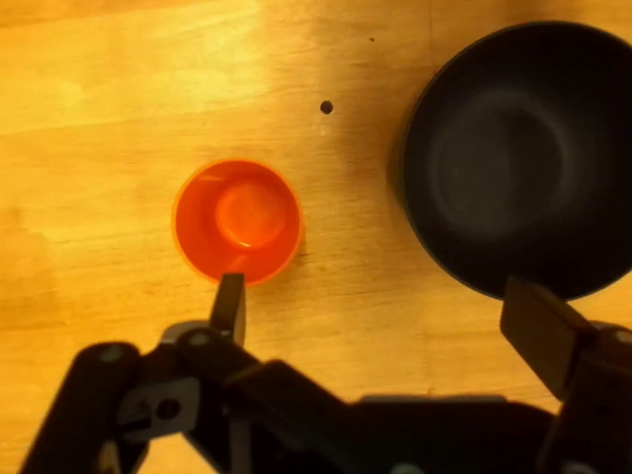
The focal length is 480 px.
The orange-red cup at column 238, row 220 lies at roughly thirty-seven centimetres from the camera.
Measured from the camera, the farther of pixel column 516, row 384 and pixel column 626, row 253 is pixel column 516, row 384.
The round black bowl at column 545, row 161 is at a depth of thirty-seven centimetres.
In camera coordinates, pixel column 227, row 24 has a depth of thirty-six centimetres.
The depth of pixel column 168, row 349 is twelve centimetres.
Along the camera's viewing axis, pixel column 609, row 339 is twelve centimetres out.
